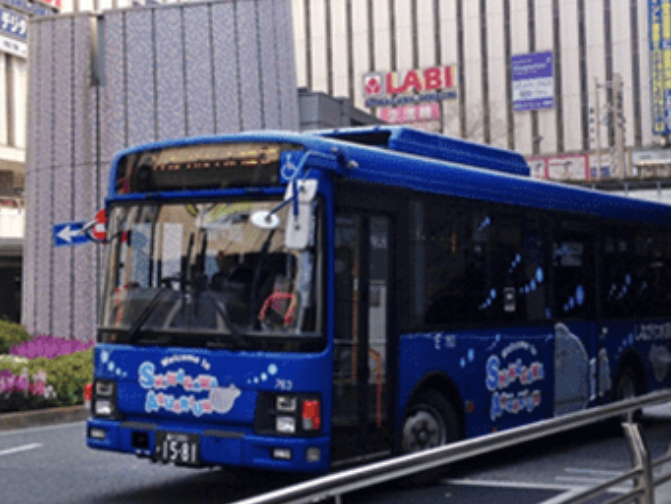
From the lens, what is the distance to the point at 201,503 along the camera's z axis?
8838 mm

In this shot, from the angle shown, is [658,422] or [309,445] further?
[658,422]

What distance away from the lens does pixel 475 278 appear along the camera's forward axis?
1009 centimetres

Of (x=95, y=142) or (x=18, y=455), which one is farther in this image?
(x=95, y=142)

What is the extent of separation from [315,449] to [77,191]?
14.8 m

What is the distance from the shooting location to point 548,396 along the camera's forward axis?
11.3m

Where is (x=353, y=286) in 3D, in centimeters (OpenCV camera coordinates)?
(13, 26, 857)

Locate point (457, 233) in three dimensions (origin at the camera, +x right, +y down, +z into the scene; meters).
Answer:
(1.05, -0.16, 9.89)

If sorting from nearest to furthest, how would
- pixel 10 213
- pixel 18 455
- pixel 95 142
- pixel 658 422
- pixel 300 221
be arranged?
pixel 300 221
pixel 18 455
pixel 658 422
pixel 95 142
pixel 10 213

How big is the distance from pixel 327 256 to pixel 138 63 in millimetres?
14557

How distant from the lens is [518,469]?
10.4m

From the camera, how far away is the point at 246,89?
2195 centimetres

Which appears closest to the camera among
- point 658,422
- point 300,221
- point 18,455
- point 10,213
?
point 300,221

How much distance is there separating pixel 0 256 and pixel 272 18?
93.2 ft

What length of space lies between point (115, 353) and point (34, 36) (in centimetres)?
1534

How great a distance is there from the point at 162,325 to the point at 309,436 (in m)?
1.47

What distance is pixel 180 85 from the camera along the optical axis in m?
21.8

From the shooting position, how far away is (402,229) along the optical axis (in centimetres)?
920

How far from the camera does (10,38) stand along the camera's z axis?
50217mm

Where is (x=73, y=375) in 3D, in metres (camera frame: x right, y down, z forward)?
(-3.64, 1.71, 16.20)

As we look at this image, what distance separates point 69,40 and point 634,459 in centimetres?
1800

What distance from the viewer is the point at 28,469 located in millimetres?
10764

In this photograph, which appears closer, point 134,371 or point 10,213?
point 134,371
